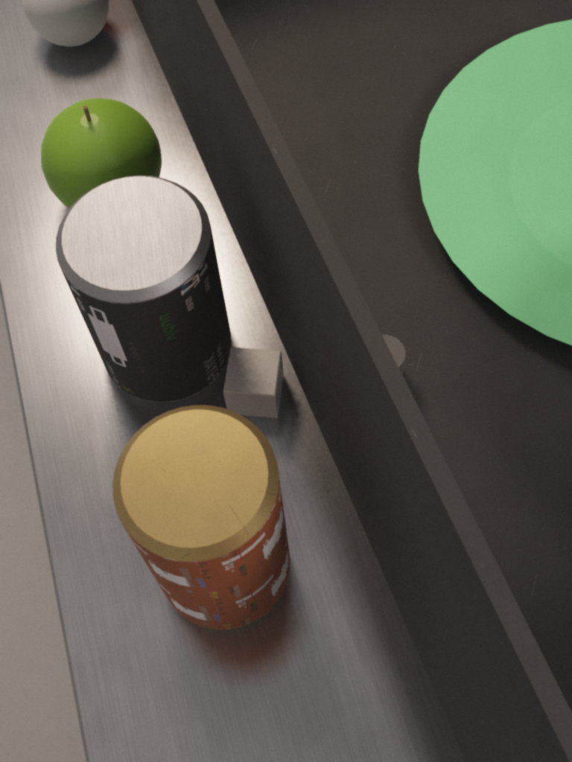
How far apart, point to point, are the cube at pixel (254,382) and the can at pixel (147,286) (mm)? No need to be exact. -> approximately 93 millimeters
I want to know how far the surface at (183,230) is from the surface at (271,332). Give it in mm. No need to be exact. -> approximately 116 millimeters
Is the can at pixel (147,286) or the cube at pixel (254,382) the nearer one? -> the can
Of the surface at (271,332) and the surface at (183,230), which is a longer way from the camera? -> the surface at (271,332)
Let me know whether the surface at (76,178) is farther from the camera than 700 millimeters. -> no
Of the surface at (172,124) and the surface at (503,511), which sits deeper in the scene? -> the surface at (172,124)
